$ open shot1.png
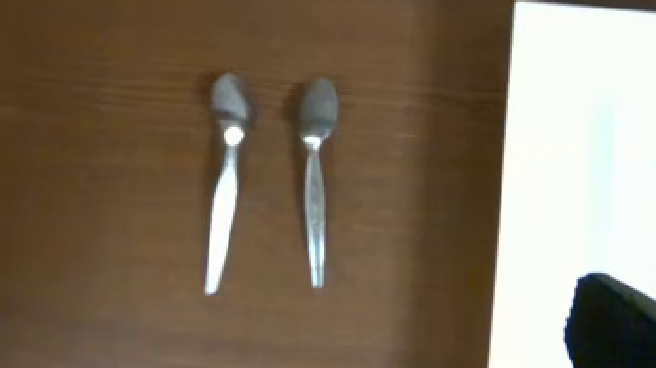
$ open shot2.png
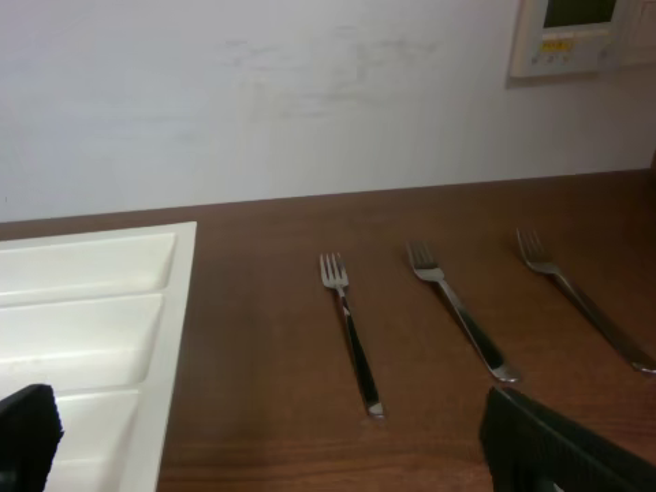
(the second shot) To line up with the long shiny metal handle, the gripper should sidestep right.
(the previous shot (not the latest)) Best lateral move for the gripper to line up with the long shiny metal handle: left.
